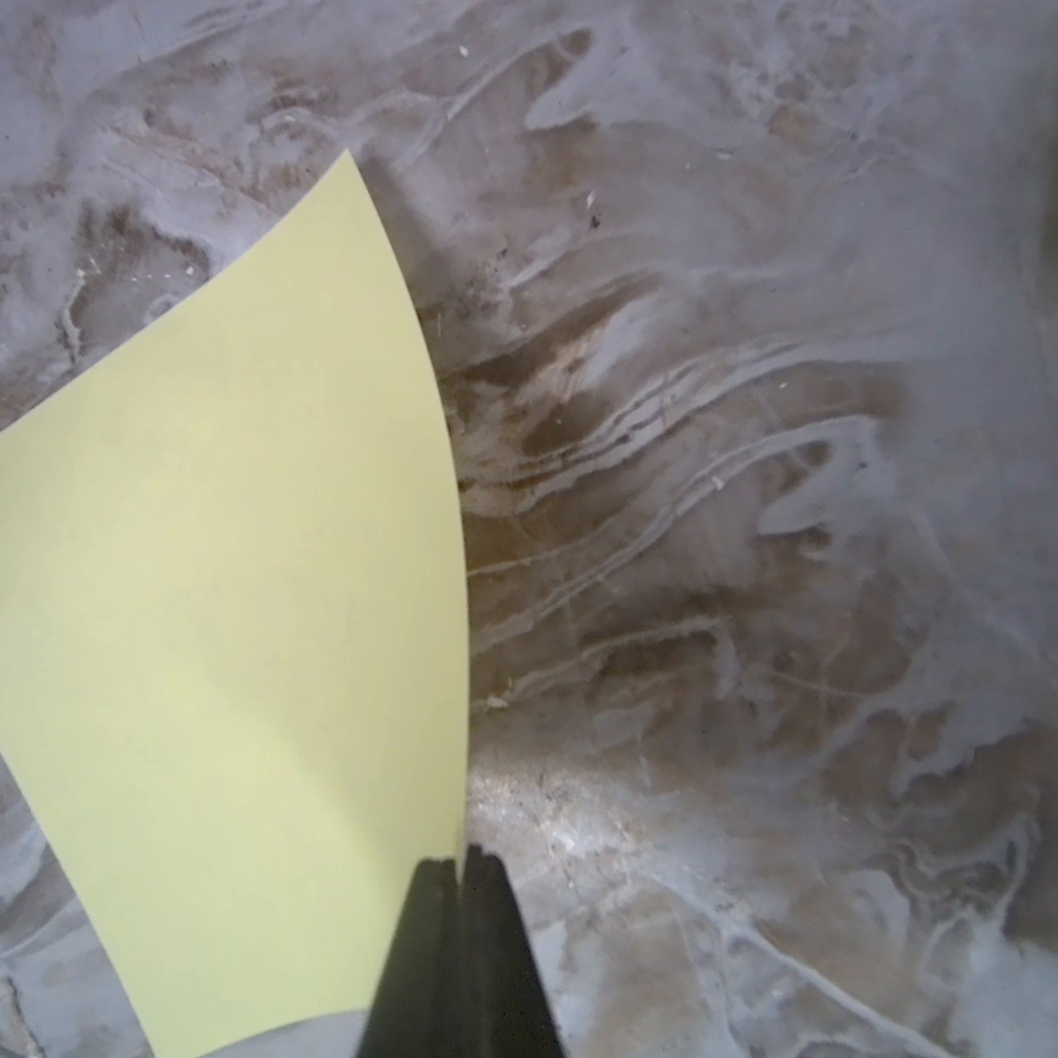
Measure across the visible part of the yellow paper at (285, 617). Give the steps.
Actual size ≈ 12.5 cm
Edge pixels: (7, 763), (459, 526)
Size in pixels = √((459 − 7)² + (763 − 526)²) = 510 px
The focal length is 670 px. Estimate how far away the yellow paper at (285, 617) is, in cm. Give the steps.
Distance = focal length × actual size / size in pixels = 670 × 12.5 / 510 = 16.4 cm
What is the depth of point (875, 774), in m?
0.141
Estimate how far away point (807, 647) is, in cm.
14.1
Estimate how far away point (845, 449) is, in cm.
13.8
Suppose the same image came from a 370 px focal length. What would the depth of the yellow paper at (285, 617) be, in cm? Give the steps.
Distance = focal length × actual size / size in pixels = 370 × 12.5 / 510 = 9.1 cm
